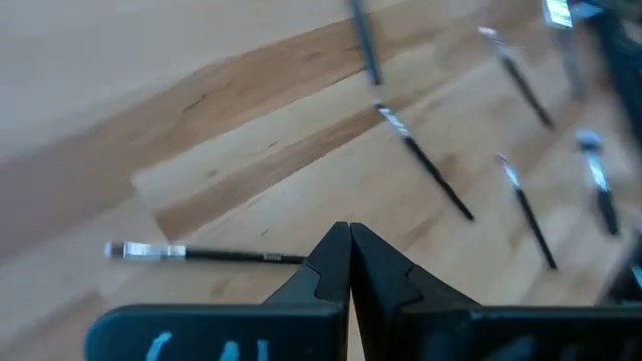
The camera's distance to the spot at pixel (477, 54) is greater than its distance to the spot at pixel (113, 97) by 15 centimetres.
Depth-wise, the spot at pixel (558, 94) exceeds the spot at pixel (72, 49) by 23 centimetres.
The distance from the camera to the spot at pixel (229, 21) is 21 centimetres.
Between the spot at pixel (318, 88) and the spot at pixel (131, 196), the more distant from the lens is the spot at pixel (318, 88).
